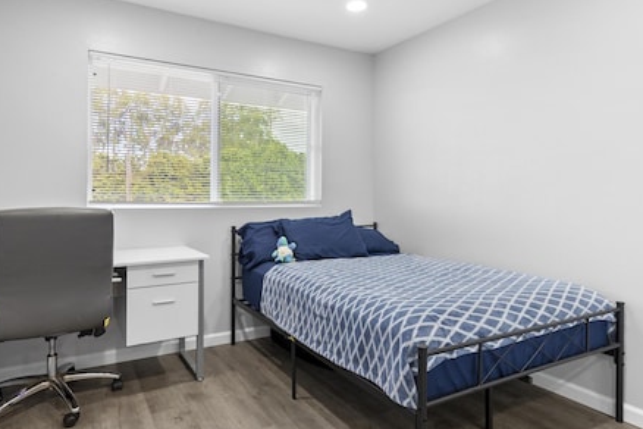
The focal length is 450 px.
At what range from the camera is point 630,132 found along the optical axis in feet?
7.95

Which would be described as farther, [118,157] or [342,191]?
[342,191]

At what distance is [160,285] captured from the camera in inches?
110

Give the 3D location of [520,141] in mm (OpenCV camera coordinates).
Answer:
(1322, -491, 2998)

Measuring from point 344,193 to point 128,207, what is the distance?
1.92 meters

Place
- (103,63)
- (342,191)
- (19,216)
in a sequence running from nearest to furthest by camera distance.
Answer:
(19,216) < (103,63) < (342,191)

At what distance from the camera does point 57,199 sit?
298cm

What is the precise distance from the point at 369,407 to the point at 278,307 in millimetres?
795

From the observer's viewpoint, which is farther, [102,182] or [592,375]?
[102,182]

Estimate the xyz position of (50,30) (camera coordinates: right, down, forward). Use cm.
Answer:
(-183, -124, 289)

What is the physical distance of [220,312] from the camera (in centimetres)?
362

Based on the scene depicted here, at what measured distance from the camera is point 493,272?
2878mm

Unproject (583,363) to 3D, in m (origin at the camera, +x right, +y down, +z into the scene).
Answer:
(1.52, 0.86, 2.69)

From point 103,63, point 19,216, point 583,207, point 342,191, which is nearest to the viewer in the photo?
point 19,216

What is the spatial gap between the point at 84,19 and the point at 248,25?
1.22m

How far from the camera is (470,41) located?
10.9 feet

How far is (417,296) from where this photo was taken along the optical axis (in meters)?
2.24

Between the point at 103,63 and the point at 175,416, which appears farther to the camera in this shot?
the point at 103,63

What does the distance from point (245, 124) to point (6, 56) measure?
1.71 meters

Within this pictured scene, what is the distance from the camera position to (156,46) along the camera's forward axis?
3251mm

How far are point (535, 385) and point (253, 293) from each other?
1950mm

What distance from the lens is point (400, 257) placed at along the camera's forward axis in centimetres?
353

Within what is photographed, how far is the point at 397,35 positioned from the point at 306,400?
9.76 ft
